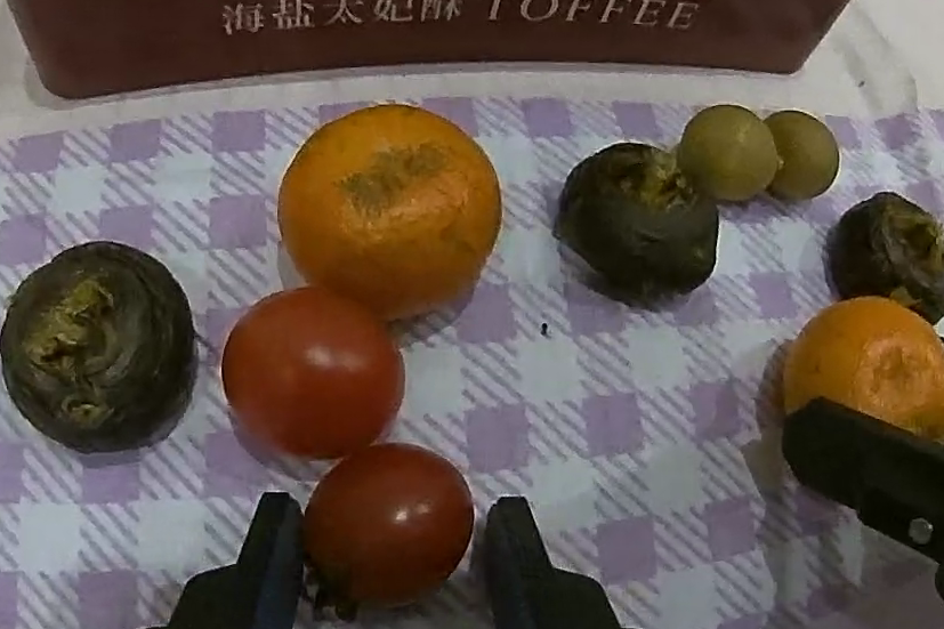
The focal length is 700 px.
Is the red tomato near column 314, row 376 under 2 centimetres wide?

Nope

Versus the dark fruit near column 98, row 339, is the red tomato near column 314, row 376 further right or further left in the image?

Right

